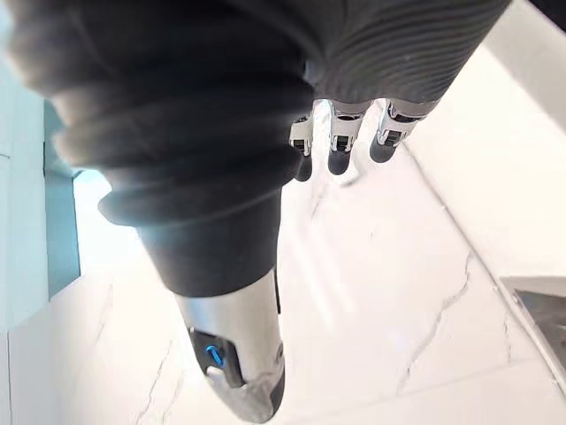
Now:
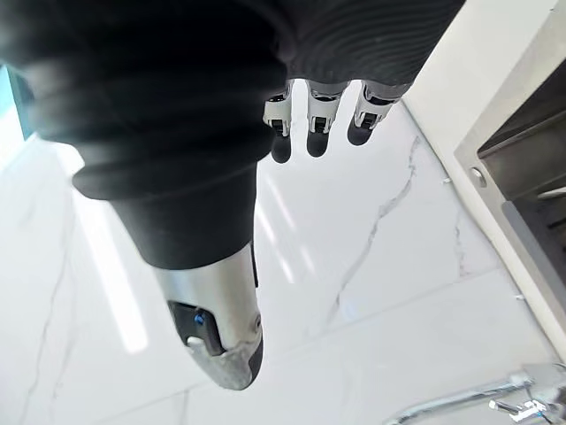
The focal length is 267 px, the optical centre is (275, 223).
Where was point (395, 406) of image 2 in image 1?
out of view
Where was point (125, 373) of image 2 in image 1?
hidden
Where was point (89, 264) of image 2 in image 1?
hidden
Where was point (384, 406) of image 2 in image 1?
out of view
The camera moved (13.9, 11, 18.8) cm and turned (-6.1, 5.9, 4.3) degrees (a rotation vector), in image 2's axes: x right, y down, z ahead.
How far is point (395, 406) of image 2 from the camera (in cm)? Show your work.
Same point in image 1: out of view, so can't triangulate
Depth ≈ 39.5 cm
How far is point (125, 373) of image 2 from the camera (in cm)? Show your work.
Same point in image 1: hidden, so can't triangulate
Depth ≈ 49.6 cm
